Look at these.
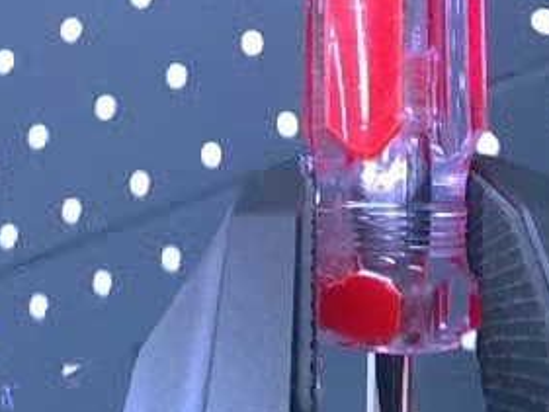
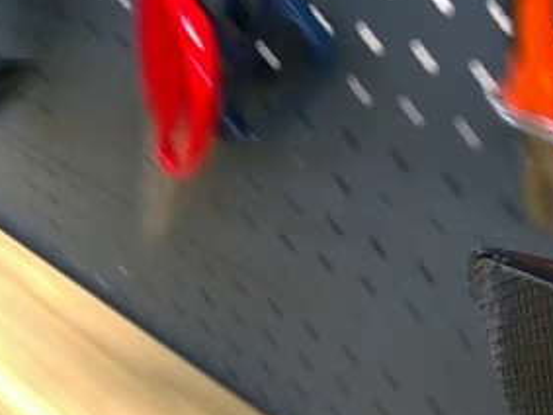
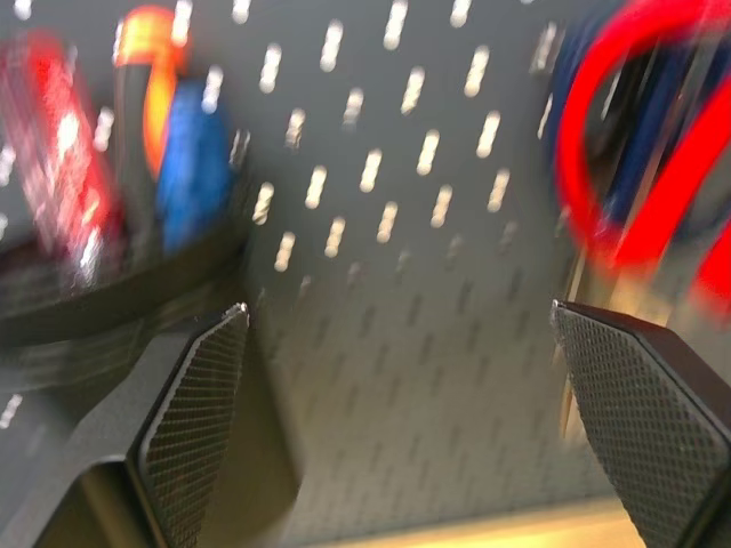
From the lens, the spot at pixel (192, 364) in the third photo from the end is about 67mm away.
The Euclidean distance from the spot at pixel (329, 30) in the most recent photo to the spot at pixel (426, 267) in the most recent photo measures 95mm.
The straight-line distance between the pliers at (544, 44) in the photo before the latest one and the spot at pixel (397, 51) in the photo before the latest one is 63mm.
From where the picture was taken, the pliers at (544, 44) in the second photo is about 234mm away.
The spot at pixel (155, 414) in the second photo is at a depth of 451mm.
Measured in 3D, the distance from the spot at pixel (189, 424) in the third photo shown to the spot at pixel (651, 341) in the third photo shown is 76mm.
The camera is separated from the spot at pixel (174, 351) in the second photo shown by 495mm.
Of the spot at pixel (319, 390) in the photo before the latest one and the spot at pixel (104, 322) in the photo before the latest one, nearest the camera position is the spot at pixel (319, 390) in the photo before the latest one.
